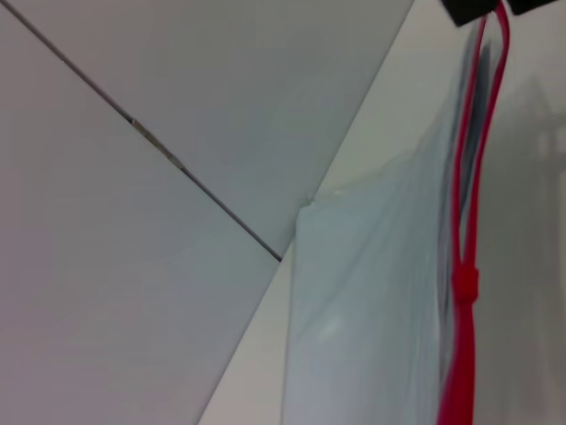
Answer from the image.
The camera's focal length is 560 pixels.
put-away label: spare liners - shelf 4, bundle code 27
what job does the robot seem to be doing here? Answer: handling a drawstring plastic bag
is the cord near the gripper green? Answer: no, the cord is red.
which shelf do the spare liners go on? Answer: the spare liners go on shelf 4.
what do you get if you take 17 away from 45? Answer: 45 minus 17 is 28.
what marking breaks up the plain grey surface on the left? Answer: a thin dark straight line
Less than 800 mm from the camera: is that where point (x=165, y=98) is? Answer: yes
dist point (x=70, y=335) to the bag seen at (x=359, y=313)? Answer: 185 mm
